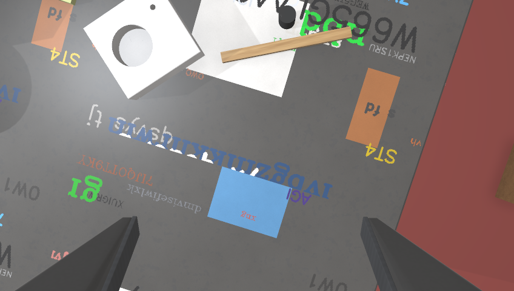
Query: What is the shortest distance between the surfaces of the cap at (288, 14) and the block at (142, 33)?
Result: Around 3 inches.
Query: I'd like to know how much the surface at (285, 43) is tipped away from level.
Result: Around 0°.
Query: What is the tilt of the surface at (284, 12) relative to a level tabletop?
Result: Around 0°.
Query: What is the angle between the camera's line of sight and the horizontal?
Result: Around 85°.
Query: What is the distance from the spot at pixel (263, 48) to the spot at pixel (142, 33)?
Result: Around 4 inches.
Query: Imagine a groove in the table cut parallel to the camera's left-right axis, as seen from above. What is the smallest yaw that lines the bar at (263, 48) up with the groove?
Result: Around 11°.
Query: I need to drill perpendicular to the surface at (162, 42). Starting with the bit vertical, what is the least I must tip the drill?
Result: Around 0°.
